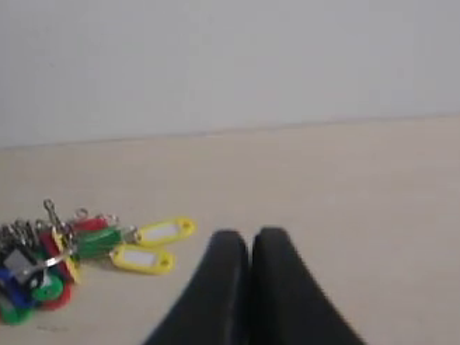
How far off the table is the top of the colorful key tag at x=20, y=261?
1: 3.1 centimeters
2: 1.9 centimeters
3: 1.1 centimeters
1: 3.1 centimeters
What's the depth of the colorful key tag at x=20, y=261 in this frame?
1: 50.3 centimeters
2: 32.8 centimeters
1: 50.3 centimeters
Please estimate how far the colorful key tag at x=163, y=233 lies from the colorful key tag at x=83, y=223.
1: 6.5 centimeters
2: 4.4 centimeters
1: 6.5 centimeters
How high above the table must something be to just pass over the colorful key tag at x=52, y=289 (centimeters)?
1.7 centimeters
